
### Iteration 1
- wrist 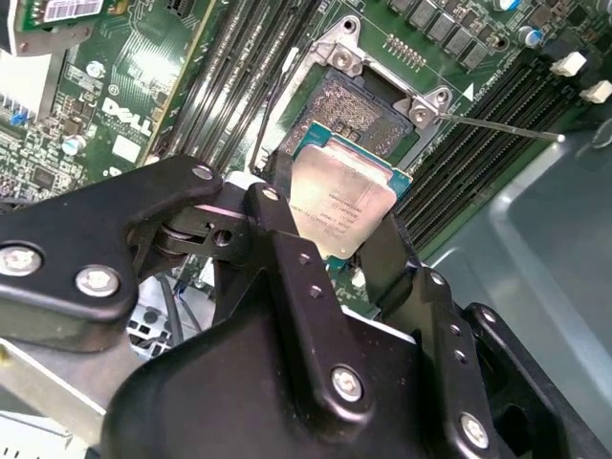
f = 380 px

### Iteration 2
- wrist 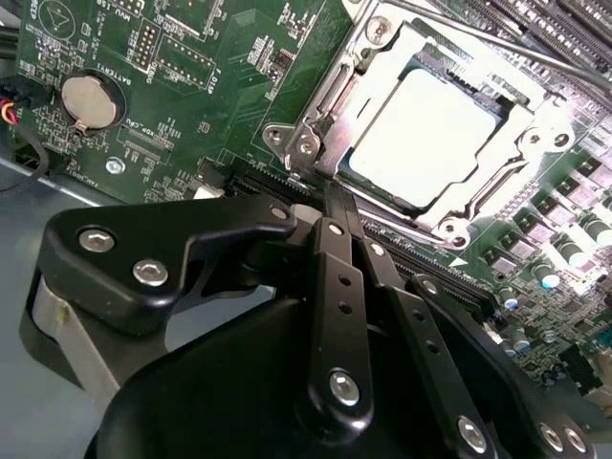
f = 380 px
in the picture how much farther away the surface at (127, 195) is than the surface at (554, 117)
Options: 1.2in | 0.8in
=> 1.2in
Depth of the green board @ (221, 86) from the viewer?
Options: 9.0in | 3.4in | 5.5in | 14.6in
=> 5.5in
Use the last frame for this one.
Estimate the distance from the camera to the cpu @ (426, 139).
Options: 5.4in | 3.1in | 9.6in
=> 5.4in
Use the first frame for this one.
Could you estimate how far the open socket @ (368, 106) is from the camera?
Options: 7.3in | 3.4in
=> 7.3in
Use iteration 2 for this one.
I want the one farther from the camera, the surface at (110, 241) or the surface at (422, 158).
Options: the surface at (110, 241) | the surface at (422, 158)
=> the surface at (422, 158)
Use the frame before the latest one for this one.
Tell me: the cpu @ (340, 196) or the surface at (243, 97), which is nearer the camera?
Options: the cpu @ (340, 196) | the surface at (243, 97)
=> the cpu @ (340, 196)
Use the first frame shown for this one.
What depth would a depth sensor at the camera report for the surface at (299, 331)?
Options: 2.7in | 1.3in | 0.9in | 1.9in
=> 2.7in
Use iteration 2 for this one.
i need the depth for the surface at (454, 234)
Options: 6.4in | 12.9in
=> 6.4in
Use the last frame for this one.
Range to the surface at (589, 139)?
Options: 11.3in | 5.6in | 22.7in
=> 5.6in
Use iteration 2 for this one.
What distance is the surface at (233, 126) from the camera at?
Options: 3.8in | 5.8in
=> 5.8in
